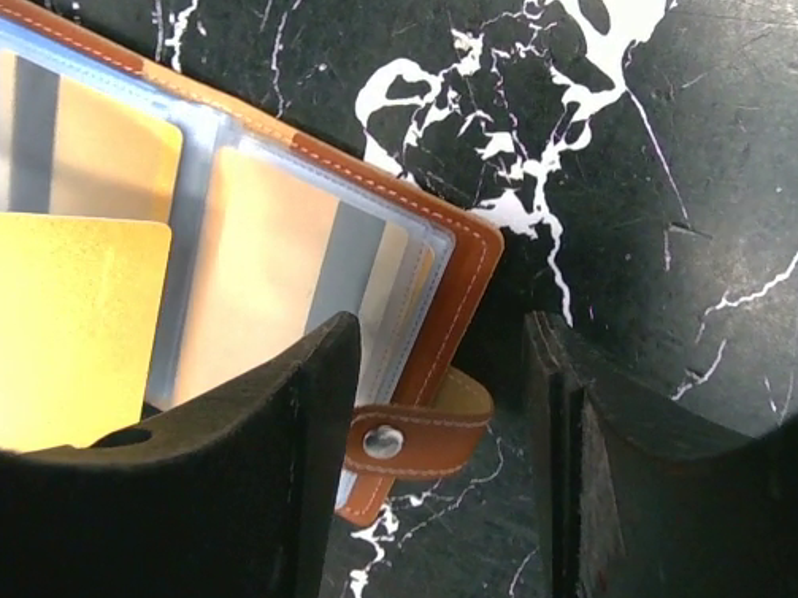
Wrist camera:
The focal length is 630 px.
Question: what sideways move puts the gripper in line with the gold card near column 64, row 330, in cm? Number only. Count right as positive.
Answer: -8.4

